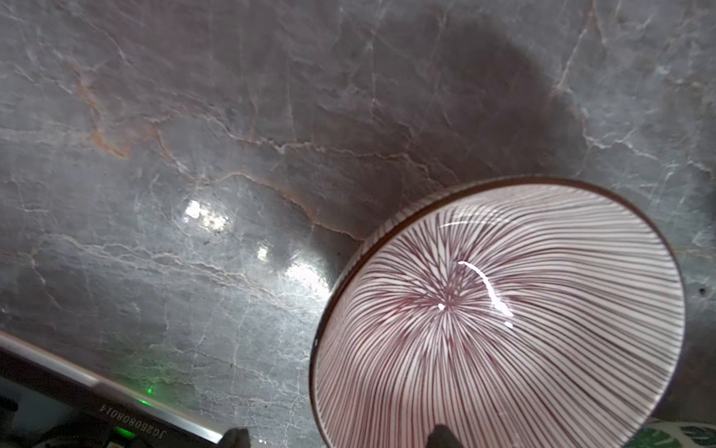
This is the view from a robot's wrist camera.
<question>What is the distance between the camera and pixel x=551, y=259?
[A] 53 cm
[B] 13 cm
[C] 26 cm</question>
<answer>[B]</answer>
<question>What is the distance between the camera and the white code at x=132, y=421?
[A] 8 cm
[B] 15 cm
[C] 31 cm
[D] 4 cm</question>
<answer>[B]</answer>
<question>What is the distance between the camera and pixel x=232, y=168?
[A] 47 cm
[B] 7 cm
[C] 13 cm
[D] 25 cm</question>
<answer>[C]</answer>
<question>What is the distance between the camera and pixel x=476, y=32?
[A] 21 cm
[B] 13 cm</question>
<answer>[B]</answer>
